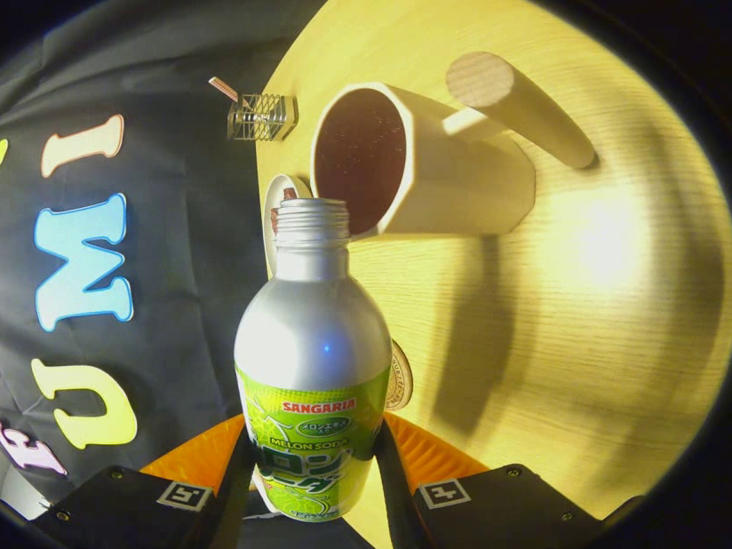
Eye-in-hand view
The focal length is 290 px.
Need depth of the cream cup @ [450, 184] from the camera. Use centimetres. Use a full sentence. The estimated depth of the cream cup @ [450, 184] from the camera is 11.8 centimetres.
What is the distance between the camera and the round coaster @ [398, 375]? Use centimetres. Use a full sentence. Along the camera's viewing axis, the round coaster @ [398, 375] is 28.3 centimetres out.
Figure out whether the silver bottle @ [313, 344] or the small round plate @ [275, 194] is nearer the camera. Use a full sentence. Looking at the small round plate @ [275, 194] and the silver bottle @ [313, 344], the camera sits closer to the silver bottle.
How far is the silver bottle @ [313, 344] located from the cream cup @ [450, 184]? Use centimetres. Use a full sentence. The segment joining the silver bottle @ [313, 344] and the cream cup @ [450, 184] has a length of 9.4 centimetres.
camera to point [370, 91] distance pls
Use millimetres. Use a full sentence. Point [370, 91] is at a depth of 113 millimetres.
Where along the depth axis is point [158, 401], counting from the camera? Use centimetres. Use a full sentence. The camera is separated from point [158, 401] by 52.2 centimetres.
